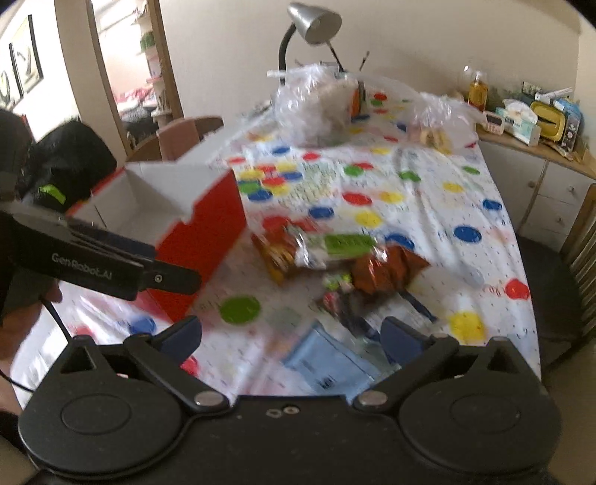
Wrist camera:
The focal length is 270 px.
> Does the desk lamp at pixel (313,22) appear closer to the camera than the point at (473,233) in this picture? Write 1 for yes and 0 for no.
0
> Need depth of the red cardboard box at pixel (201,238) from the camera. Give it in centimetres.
Around 34.6 centimetres.
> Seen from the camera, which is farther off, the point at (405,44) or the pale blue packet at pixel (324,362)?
The point at (405,44).
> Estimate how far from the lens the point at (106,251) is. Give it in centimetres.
Around 12.5 centimetres.
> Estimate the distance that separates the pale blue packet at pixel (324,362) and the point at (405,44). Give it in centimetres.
Around 107.1 centimetres.
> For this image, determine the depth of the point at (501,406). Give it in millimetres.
Around 43 millimetres.
